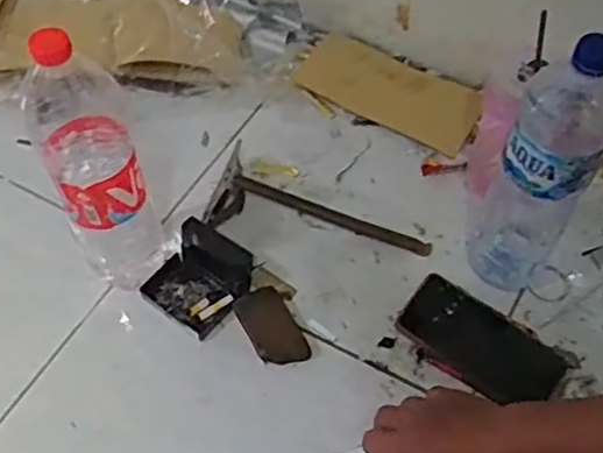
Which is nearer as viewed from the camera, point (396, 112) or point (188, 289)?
point (188, 289)

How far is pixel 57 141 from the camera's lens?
0.703 m

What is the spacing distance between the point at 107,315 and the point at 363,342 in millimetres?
276

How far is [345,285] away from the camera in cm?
81.9

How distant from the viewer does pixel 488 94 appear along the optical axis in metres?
0.811

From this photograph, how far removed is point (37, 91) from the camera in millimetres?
961

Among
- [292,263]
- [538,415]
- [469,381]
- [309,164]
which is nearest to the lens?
[538,415]

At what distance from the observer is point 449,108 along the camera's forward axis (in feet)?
3.145

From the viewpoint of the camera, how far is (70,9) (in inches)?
39.37

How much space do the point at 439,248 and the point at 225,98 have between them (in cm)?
34.7

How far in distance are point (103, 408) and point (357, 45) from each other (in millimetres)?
595

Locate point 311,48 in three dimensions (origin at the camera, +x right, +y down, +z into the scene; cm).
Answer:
(1.4, -24.6, 103.1)

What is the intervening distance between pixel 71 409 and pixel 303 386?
233 millimetres

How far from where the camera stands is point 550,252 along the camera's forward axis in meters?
0.823

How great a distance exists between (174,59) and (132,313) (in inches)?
12.75

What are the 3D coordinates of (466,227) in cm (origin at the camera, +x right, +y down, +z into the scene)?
(19.3, 0.1, 85.9)

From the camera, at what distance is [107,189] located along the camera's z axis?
2.194ft

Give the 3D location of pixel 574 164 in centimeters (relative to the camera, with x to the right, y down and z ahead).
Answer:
(23.8, -5.4, 64.1)

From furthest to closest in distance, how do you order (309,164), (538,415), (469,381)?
(309,164) → (469,381) → (538,415)

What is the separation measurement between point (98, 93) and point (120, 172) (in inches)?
11.67

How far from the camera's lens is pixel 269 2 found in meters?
1.042

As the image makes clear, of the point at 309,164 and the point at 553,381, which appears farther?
the point at 309,164

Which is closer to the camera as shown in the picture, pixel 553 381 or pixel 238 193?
pixel 553 381
